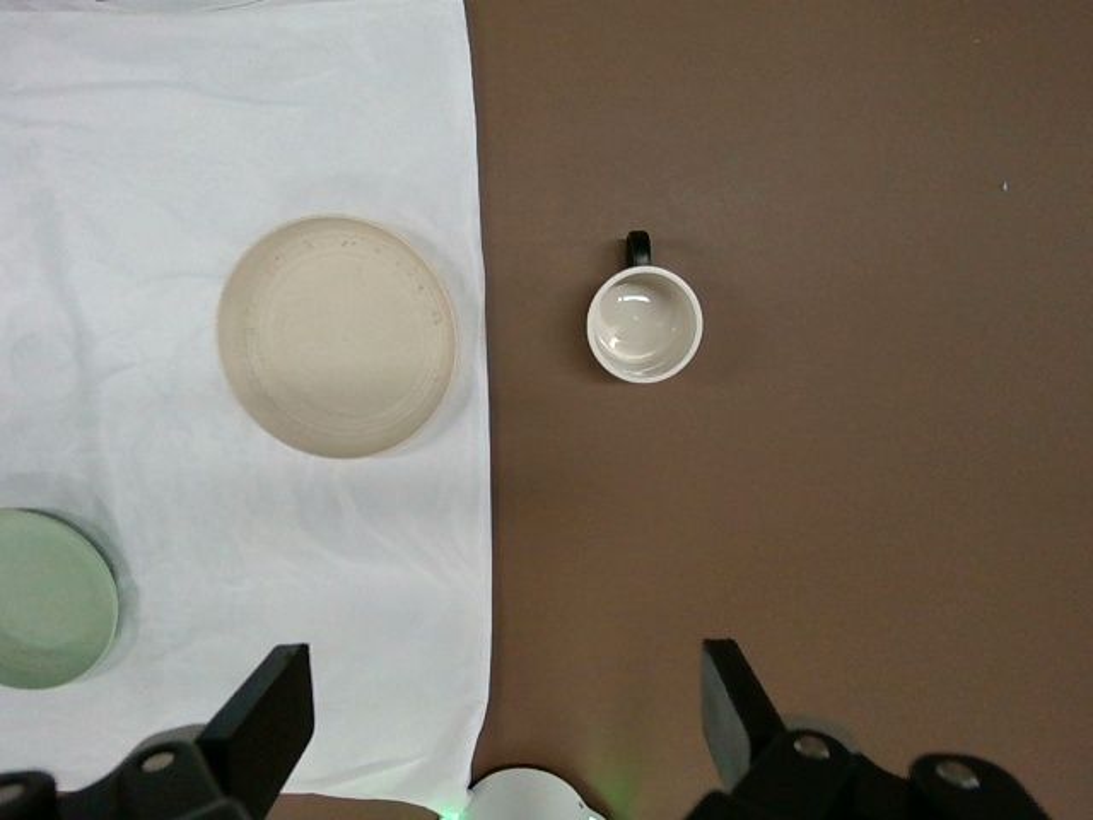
**Sweeping your eyes across from the right edge, would the plate at (335, 325) be seen after or before the midpoint?
a) after
b) before**
a

**If this photo were cropped to just its right half, would most of the plate at (335, 325) survive the crop?
a) no
b) yes**
a

